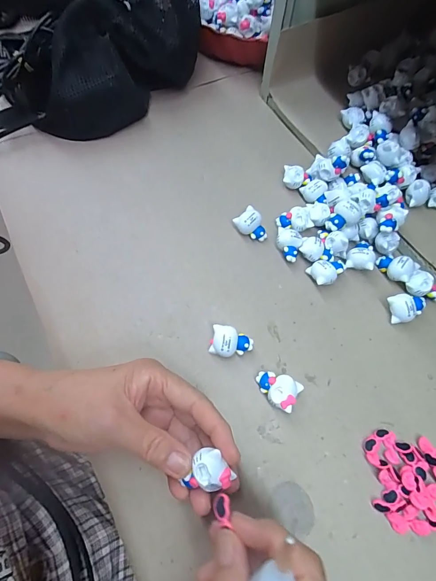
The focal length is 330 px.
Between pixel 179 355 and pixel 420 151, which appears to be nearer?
pixel 179 355

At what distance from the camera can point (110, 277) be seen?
31.8 centimetres

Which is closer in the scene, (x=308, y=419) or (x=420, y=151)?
(x=308, y=419)

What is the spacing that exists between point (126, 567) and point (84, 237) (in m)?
0.295

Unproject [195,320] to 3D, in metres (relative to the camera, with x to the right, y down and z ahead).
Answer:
(-0.021, 0.027, 0.299)

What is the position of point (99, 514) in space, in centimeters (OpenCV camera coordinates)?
(-9.9, 18.9, 28.0)

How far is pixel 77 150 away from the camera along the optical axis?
388mm

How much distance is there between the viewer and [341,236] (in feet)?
1.042

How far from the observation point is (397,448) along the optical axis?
0.259 meters

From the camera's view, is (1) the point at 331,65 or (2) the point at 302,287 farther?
(1) the point at 331,65

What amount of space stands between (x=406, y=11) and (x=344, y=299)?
1.313ft

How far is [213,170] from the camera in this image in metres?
0.376

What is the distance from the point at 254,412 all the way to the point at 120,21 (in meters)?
0.425

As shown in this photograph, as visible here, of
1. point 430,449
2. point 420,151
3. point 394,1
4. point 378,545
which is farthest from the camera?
point 394,1

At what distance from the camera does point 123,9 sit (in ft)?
1.213

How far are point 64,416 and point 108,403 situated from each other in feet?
0.088

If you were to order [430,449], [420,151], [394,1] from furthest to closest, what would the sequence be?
[394,1]
[420,151]
[430,449]

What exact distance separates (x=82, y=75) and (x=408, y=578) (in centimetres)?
51.8

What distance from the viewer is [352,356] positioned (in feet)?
0.961

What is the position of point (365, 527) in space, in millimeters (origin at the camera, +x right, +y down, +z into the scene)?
(106, 171, 239)

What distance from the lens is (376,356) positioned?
0.295 meters

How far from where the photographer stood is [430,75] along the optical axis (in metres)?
0.429

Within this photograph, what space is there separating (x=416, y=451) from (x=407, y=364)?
2.78 inches
